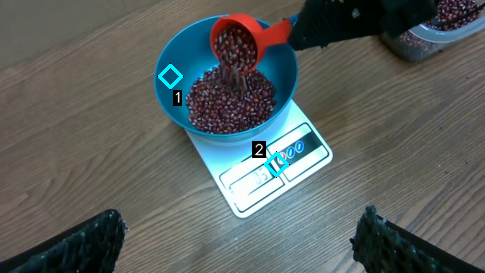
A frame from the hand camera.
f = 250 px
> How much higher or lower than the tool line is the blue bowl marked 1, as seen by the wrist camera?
Up 0.003 meters.
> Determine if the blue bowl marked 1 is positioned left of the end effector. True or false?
True.
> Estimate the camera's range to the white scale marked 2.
0.325 meters.
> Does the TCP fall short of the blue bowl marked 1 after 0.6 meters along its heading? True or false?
False.
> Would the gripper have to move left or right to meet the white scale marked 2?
Right.
